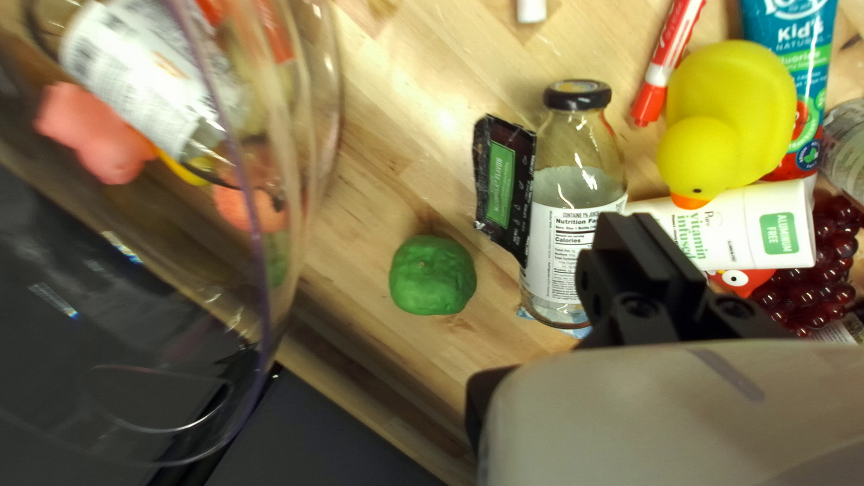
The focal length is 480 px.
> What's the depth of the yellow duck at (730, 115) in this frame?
27.6 cm.
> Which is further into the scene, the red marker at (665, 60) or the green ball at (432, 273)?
The green ball.
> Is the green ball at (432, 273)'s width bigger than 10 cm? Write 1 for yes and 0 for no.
0
